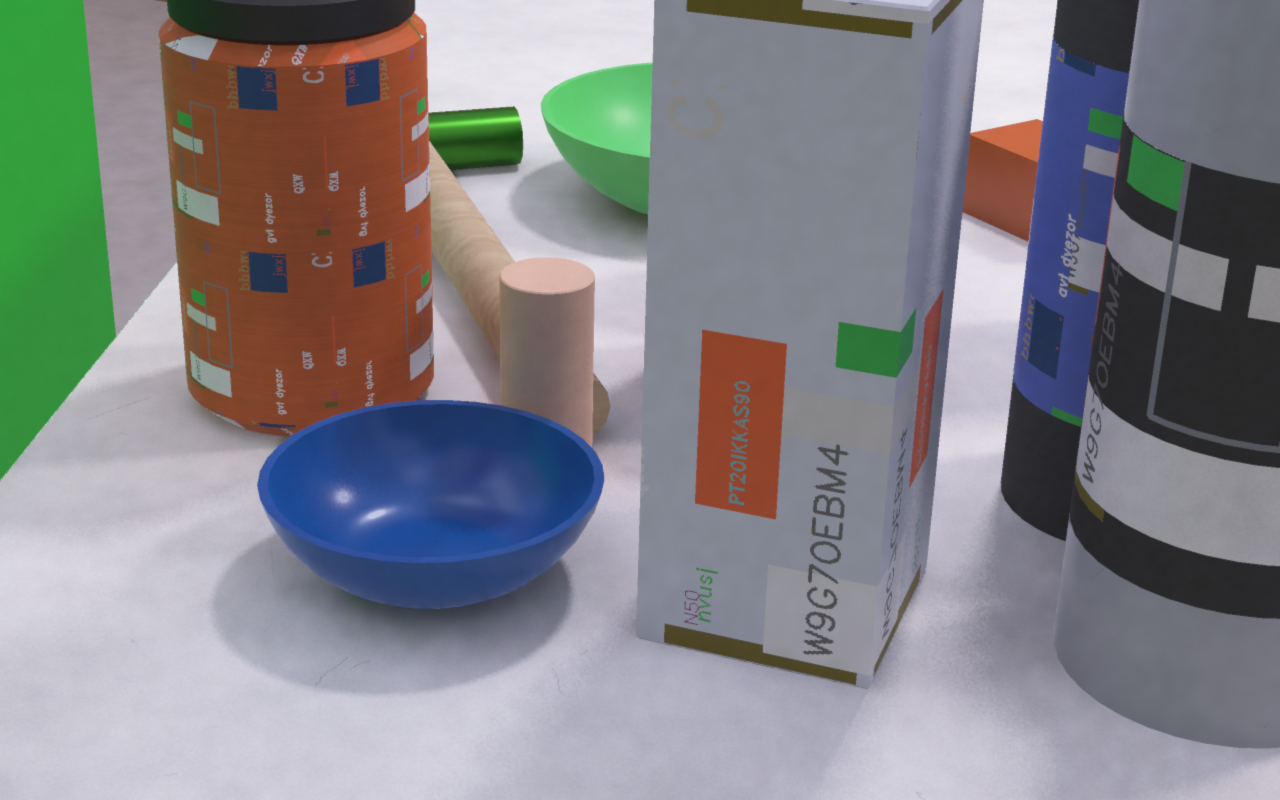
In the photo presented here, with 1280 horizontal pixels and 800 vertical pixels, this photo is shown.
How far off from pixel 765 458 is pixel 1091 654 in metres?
0.105

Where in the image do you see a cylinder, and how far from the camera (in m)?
(548,341), 0.617 m

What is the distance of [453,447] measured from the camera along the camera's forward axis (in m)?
0.629

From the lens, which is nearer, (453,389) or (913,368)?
(913,368)

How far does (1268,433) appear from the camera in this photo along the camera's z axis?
0.487m

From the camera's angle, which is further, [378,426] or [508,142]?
[508,142]

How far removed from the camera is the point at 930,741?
0.525 meters

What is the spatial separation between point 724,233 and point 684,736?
0.433 ft

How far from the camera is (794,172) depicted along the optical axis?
49.2 cm

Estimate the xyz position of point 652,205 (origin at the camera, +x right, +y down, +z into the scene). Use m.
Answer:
(0.003, -0.049, 0.509)

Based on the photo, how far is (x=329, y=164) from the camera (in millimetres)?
629

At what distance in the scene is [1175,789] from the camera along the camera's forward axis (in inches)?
20.05

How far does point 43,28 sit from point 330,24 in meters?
0.738

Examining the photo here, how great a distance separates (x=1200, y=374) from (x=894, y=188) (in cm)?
8.8

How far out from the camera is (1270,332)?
1.564 ft

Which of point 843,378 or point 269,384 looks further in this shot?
point 269,384

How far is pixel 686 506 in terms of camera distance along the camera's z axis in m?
0.542

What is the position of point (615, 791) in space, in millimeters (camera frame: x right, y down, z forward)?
(-6, 98, 503)
